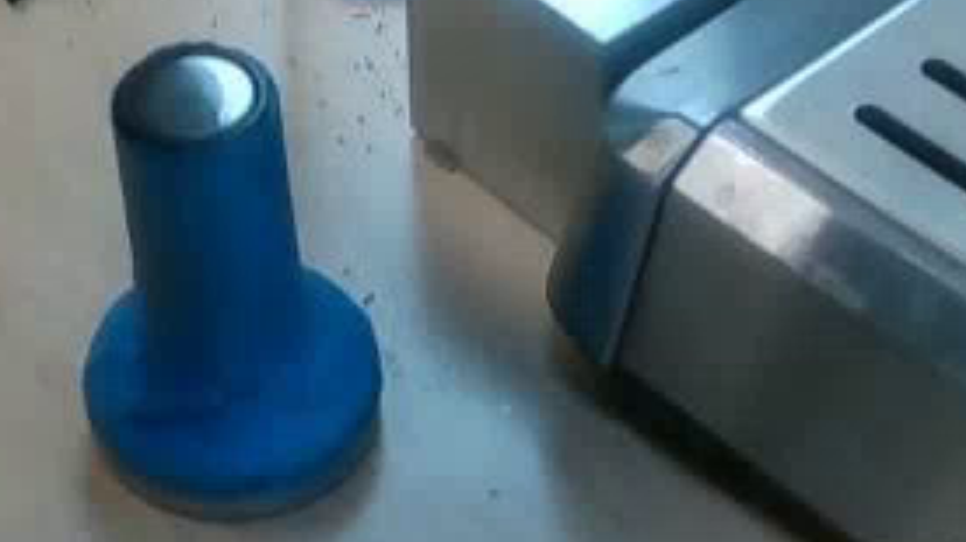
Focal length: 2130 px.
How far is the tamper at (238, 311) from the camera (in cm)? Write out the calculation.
Physical size ≈ 7.7 cm
Edges: (220, 519), (261, 60)
Size in the image = √((261 − 220)² + (519 − 60)²) = 461 px
Depth = focal length × physical size / size in the image = 2130 × 7.7 / 461 = 35.6 cm
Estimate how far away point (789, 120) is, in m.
0.331
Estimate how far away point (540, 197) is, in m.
0.391
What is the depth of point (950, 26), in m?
0.344
